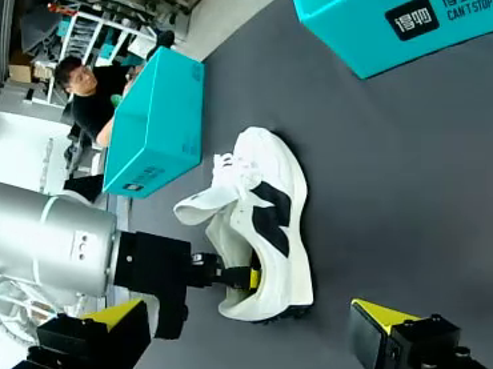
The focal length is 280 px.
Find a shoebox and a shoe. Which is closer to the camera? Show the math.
Shoebox: pixel (156, 137), depth ≈ 55.6 cm
Shoe: pixel (257, 193), depth ≈ 36.9 cm
Comparison: 36.9 < 55.6
Answer: shoe
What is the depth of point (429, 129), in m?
0.270
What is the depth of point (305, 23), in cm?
25.2
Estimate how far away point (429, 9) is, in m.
0.200
